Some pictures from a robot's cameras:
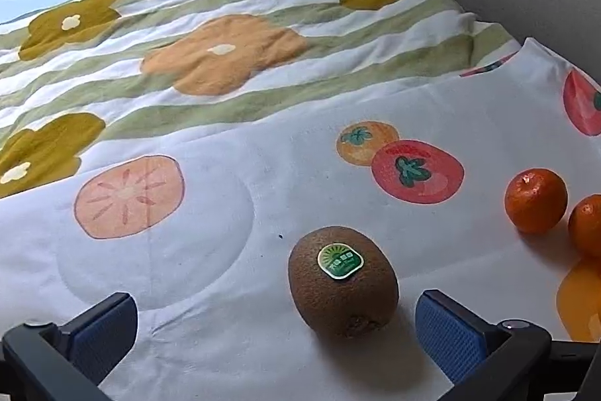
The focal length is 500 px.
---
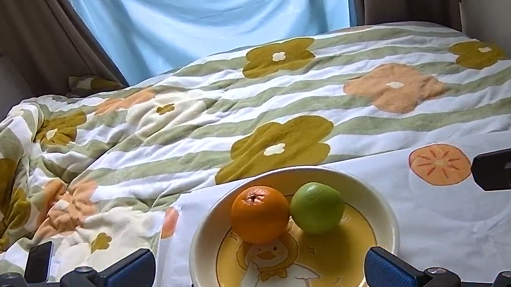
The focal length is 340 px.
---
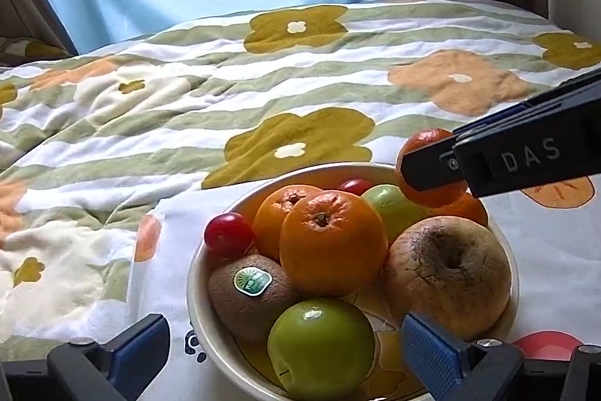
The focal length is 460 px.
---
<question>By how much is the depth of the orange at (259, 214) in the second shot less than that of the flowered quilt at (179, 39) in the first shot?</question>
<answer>59.0 centimeters.</answer>
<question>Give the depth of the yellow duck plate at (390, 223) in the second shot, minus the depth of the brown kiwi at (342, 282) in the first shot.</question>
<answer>8.0 centimeters.</answer>
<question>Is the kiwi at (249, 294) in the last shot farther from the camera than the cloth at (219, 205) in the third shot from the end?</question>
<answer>No.</answer>
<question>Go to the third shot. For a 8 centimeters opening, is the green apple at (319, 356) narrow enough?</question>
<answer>Yes.</answer>
